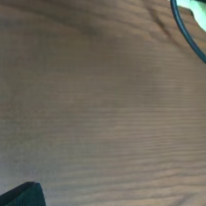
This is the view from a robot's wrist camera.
As far as I can tell, the point at (116, 16) is 318 mm from the camera.
Seen from the camera, the point at (130, 184) lies at a depth of 300 mm.
The camera is separated from the point at (110, 76) by 307 mm.
The distance from the camera to the point at (143, 138) is 311 mm.
The camera is separated from the point at (112, 44) by 313 mm.
The range from the camera to the point at (89, 174) is 287 mm.
